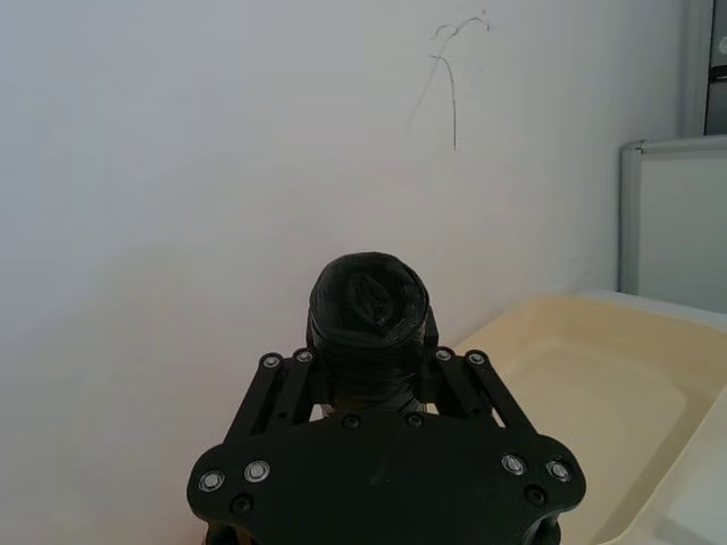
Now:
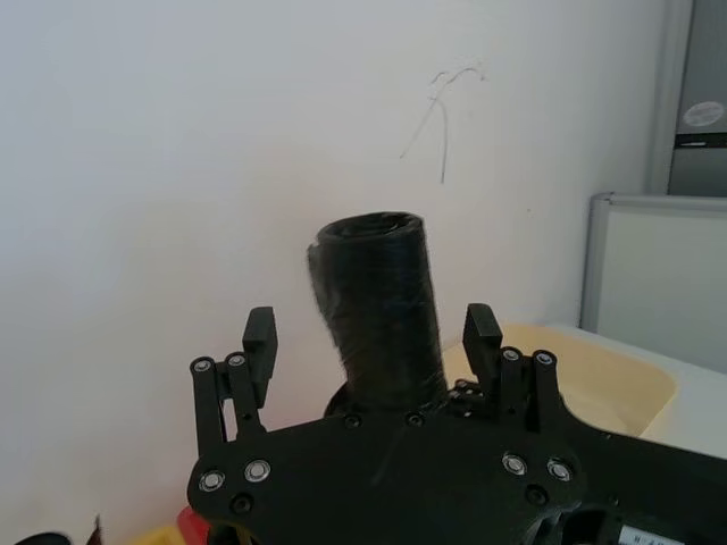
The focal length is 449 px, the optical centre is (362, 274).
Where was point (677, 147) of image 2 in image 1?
[712, 81]
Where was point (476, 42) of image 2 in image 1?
out of view
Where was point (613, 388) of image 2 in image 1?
[667, 354]
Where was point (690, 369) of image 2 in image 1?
out of view
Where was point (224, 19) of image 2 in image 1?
out of view
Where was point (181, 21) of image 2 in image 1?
out of view
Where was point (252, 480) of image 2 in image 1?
on the gripper
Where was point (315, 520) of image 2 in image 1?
on the gripper
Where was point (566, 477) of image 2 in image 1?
on the gripper
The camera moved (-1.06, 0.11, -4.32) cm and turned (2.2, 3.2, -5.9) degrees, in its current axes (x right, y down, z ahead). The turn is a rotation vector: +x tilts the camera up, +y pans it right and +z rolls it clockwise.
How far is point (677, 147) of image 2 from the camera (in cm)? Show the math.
Same point in image 1: (712, 81)
Lens distortion: small
Without the rotation = (712, 81) rotated by (-2.2, -3.2, 5.9) degrees = (685, 142)
Shift in x = 685 - 677 = 8 px, too small to triangulate
Depth ≈ 132.6 cm
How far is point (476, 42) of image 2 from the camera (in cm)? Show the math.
Same point in image 1: out of view, so can't triangulate
Depth ≈ 64.9 cm
